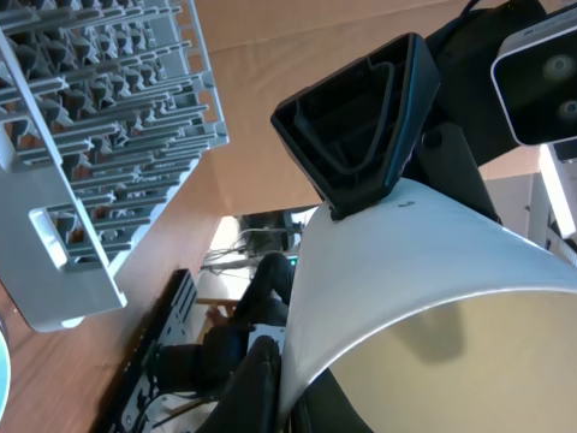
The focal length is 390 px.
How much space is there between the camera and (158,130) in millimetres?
588

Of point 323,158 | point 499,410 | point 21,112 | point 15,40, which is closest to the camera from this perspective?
point 499,410

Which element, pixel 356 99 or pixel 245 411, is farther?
pixel 356 99

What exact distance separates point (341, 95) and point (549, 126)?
0.089m

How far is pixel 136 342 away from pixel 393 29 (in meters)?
0.748

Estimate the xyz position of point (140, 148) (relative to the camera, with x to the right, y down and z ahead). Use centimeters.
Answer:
(-20.2, -9.2, 52.4)

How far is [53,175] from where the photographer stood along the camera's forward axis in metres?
0.292

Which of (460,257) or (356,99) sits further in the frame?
(356,99)

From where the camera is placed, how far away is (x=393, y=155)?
0.378ft

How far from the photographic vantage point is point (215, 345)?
0.497 metres

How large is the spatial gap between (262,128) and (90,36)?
0.466 meters

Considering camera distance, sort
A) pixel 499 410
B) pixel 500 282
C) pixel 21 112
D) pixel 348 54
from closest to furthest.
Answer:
pixel 500 282
pixel 499 410
pixel 21 112
pixel 348 54

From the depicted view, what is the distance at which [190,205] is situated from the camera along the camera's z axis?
80.3 cm

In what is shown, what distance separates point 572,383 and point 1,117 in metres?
0.349

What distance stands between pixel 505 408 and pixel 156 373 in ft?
1.639

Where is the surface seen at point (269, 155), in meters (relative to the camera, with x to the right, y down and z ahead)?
(-0.046, -0.146, 0.942)

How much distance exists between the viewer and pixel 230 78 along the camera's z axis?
87.3 centimetres

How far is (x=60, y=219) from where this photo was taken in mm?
325

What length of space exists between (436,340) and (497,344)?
0.060ft

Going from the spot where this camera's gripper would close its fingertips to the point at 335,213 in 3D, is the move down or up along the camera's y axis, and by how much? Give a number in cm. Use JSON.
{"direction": "up", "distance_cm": 3.5}

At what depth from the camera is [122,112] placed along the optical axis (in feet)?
1.676

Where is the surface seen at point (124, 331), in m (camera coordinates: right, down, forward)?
(-0.220, 0.154, 0.515)

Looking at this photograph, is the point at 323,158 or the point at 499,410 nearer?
the point at 499,410

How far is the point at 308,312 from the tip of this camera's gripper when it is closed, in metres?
0.021

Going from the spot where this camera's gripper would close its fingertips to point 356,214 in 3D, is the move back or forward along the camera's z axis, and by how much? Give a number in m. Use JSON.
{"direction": "forward", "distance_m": 0.020}

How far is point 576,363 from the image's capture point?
9.2 cm

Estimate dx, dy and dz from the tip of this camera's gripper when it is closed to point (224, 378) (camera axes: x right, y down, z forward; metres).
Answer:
(-0.076, 0.165, 0.382)
